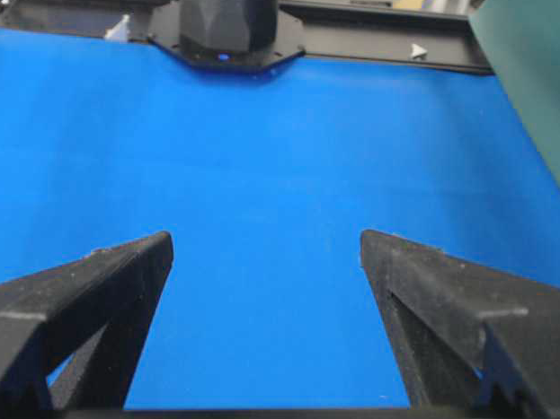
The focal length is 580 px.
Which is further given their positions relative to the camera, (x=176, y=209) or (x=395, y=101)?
(x=395, y=101)

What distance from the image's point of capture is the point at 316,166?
0.60 metres

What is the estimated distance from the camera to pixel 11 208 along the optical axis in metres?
0.50

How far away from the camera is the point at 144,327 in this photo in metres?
0.14

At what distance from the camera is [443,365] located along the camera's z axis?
0.396ft

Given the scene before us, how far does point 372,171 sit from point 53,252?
12.54 inches

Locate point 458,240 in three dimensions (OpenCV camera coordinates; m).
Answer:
(0.167, 0.029, 0.547)

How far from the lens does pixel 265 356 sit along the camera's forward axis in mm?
428

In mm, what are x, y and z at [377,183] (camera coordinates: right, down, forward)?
(98, -26, 594)

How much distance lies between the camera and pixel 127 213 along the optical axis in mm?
514

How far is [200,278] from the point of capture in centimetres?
47.3

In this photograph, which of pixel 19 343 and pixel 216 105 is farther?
pixel 216 105

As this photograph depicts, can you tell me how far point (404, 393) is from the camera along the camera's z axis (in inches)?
16.68

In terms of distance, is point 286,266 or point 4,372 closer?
point 4,372

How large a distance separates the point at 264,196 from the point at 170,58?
261mm

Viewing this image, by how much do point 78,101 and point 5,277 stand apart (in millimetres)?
251

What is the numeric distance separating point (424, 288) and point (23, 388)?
0.07m

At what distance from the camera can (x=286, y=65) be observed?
73.1cm

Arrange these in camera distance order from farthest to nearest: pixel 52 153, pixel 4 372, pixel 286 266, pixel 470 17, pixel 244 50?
1. pixel 470 17
2. pixel 244 50
3. pixel 52 153
4. pixel 286 266
5. pixel 4 372

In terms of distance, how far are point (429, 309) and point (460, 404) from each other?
0.02 meters

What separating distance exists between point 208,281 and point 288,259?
0.07m

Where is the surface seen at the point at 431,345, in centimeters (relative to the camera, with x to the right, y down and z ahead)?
(3.2, 2.9, 12.4)

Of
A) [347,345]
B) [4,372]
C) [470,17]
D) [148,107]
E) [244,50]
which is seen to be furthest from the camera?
[470,17]
